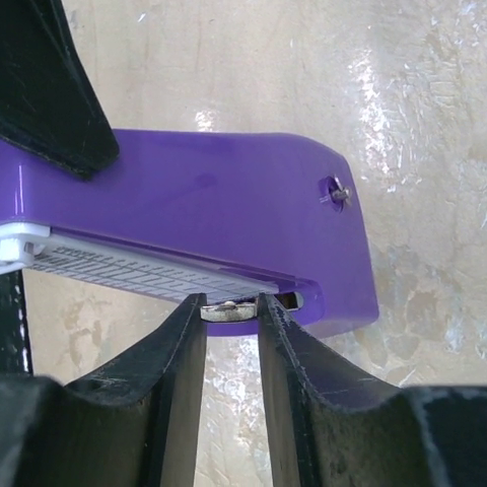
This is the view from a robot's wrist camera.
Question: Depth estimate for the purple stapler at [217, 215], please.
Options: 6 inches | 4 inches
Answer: 6 inches

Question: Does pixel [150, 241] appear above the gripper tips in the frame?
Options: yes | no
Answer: yes

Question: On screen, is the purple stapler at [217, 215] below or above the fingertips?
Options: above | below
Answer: above

